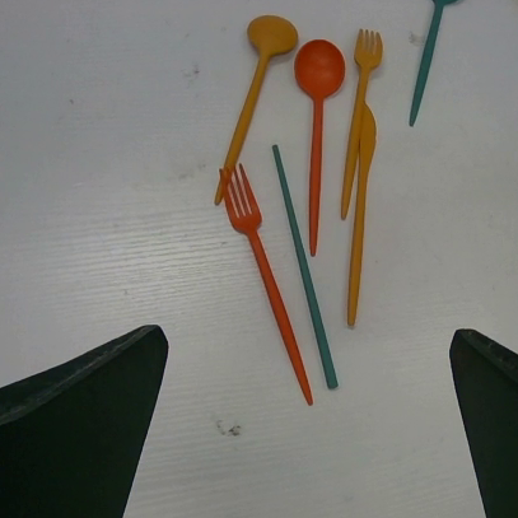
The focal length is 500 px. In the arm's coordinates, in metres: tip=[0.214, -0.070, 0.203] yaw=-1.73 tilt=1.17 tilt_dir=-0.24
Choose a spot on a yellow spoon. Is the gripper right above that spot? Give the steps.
Yellow spoon: pixel (273, 35)
Where the gripper would land: (267, 385)
Gap right in the image ≈ -0.007 m
Gap up in the image ≈ 0.272 m
Image right, in the arm's axes = (cos(yaw), sin(yaw)) = (cos(-1.73), sin(-1.73)) = (-0.159, -0.987)
Image up, in the arm's axes = (-sin(yaw), cos(yaw)) = (0.987, -0.159)
Move = gap right × image right + gap up × image up = -0.007 × (-0.159, -0.987) + 0.272 × (0.987, -0.159) = (0.270, -0.036) m
Target = tip + move = (0.214, -0.070) + (0.270, -0.036) = (0.484, -0.106) m
Distance to move = √(0.270² + (-0.036)²) = 0.272 m
Lined up (within 0.02 m)? 0.272 ≥ 0.02, so no
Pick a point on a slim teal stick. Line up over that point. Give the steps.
Slim teal stick: pixel (329, 369)
Where the gripper would land: (267, 385)
Gap right in the image ≈ 0.042 m
Gap up in the image ≈ 0.012 m
Image right, in the arm's axes = (cos(yaw), sin(yaw)) = (cos(-1.73), sin(-1.73)) = (-0.159, -0.987)
Image up, in the arm's axes = (-sin(yaw), cos(yaw)) = (0.987, -0.159)
Move = gap right × image right + gap up × image up = 0.042 × (-0.159, -0.987) + 0.012 × (0.987, -0.159) = (0.005, -0.043) m
Target = tip + move = (0.214, -0.070) + (0.005, -0.043) = (0.219, -0.113) m
Distance to move = √(0.005² + (-0.043)²) = 0.043 m
Lined up to begin with (within 0.02 m)? 0.043 ≥ 0.02, so no
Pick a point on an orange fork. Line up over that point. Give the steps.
Orange fork: pixel (238, 197)
Where the gripper would land: (267, 385)
Gap right in the image ≈ -0.026 m
Gap up in the image ≈ 0.133 m
Image right, in the arm's axes = (cos(yaw), sin(yaw)) = (cos(-1.73), sin(-1.73)) = (-0.159, -0.987)
Image up, in the arm's axes = (-sin(yaw), cos(yaw)) = (0.987, -0.159)
Move = gap right × image right + gap up × image up = -0.026 × (-0.159, -0.987) + 0.133 × (0.987, -0.159) = (0.135, 0.005) m
Target = tip + move = (0.214, -0.070) + (0.135, 0.005) = (0.349, -0.065) m
Distance to move = √(0.135² + 0.005²) = 0.135 m
Lined up to begin with (within 0.02 m)? 0.135 ≥ 0.02, so no
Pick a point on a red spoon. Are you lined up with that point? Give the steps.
Red spoon: pixel (321, 63)
Where the gripper would land: (267, 385)
Gap right in the image ≈ 0.031 m
Gap up in the image ≈ 0.246 m
Image right, in the arm's axes = (cos(yaw), sin(yaw)) = (cos(-1.73), sin(-1.73)) = (-0.159, -0.987)
Image up, in the arm's axes = (-sin(yaw), cos(yaw)) = (0.987, -0.159)
Move = gap right × image right + gap up × image up = 0.031 × (-0.159, -0.987) + 0.246 × (0.987, -0.159) = (0.238, -0.070) m
Target = tip + move = (0.214, -0.070) + (0.238, -0.070) = (0.452, -0.140) m
Distance to move = √(0.238² + (-0.070)²) = 0.248 m
Lined up (within 0.02 m)? 0.248 ≥ 0.02, so no
